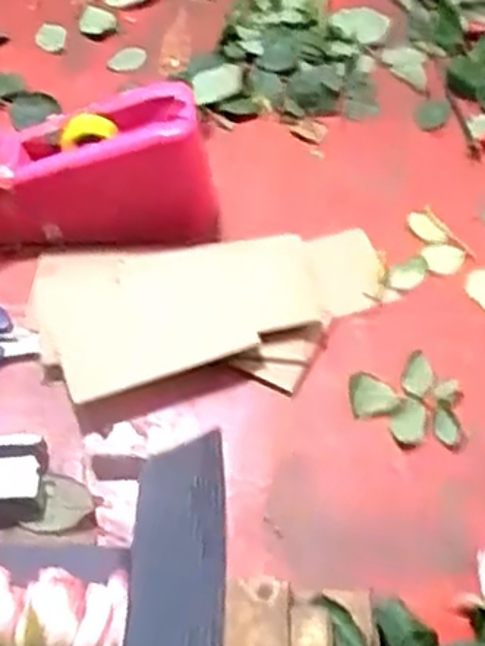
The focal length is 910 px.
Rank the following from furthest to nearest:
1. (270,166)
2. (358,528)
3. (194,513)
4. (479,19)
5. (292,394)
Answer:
1. (479,19)
2. (270,166)
3. (292,394)
4. (358,528)
5. (194,513)

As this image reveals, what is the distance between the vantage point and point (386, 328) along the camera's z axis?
67.6 cm

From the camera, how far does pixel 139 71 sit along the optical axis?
830 mm

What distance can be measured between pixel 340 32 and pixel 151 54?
0.18 metres

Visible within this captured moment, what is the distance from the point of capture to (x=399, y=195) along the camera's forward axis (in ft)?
2.48

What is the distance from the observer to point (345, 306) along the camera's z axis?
0.68m

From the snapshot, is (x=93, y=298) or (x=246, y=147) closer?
(x=93, y=298)

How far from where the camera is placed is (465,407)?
0.64m

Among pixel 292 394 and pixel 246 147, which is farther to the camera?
pixel 246 147

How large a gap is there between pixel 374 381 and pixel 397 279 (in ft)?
0.31

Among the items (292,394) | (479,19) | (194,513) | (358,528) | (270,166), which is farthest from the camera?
(479,19)

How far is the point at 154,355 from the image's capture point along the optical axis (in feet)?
2.15

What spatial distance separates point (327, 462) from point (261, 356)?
0.09 metres

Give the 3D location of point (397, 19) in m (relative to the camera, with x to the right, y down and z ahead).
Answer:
(0.150, -0.293, 0.886)

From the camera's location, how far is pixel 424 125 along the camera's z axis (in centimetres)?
80.9

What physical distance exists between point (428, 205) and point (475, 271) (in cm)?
7.4

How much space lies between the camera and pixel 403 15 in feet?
2.90

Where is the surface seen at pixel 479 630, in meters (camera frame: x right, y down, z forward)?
(0.140, 0.182, 0.547)

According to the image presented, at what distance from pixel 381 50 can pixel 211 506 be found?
586mm

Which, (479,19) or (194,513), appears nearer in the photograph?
(194,513)

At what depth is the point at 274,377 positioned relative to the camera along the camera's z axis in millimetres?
651

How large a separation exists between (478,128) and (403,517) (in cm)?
36.8

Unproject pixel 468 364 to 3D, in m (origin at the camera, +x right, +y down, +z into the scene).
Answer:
(0.161, 0.029, 0.661)
